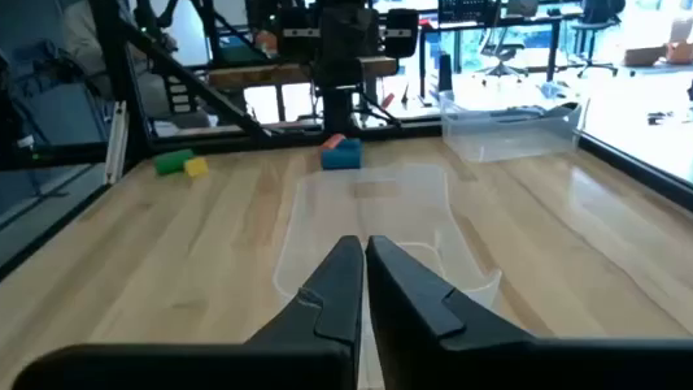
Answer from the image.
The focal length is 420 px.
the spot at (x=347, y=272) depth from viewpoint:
83 mm
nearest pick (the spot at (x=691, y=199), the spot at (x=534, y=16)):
The spot at (x=691, y=199)
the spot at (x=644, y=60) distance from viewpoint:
4202 mm
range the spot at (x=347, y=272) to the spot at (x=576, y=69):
5075 mm
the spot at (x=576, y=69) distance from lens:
4374 mm
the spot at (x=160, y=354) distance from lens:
35 mm
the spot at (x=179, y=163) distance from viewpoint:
673 mm
